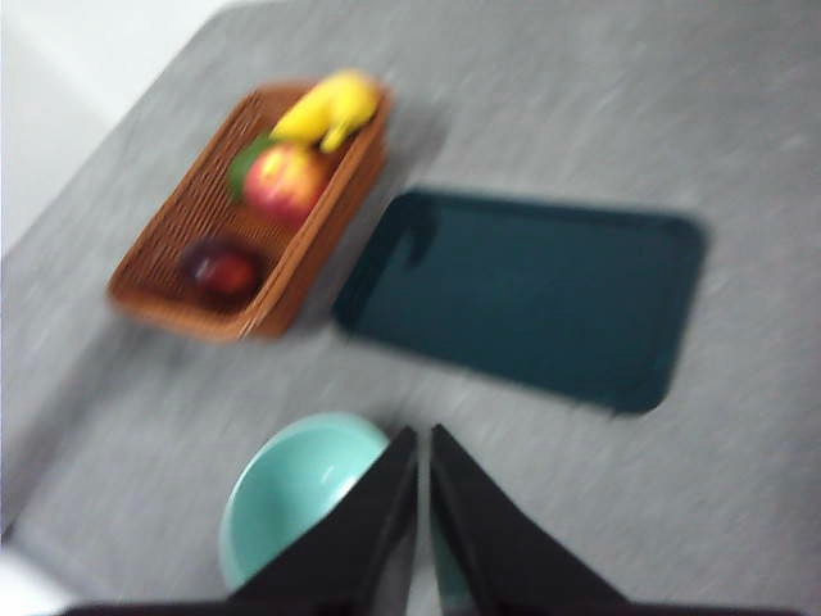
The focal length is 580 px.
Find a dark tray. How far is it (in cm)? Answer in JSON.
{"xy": [526, 295], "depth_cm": 43.3}
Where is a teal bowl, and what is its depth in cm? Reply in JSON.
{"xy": [289, 493], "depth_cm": 39.2}
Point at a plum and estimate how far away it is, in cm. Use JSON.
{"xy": [221, 270], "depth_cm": 50.0}
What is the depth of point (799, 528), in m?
0.303
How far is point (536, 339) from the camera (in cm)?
41.0
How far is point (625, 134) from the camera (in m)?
0.483
